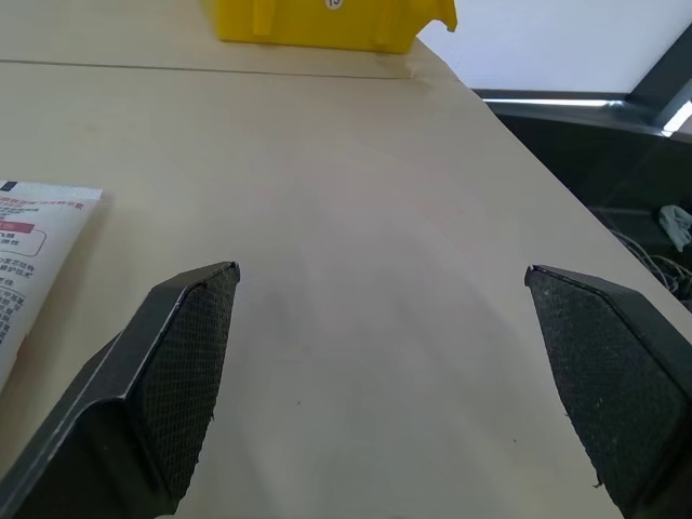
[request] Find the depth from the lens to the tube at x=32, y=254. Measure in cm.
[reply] Around 12.7 centimeters.
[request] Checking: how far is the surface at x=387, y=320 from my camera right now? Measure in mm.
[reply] Around 154 millimeters.
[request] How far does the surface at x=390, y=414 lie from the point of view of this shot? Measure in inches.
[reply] Around 5.1 inches.
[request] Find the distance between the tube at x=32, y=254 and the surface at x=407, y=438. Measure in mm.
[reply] Around 124 millimeters.
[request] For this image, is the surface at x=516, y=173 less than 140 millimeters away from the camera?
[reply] No.
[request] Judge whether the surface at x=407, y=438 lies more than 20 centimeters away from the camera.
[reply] No.
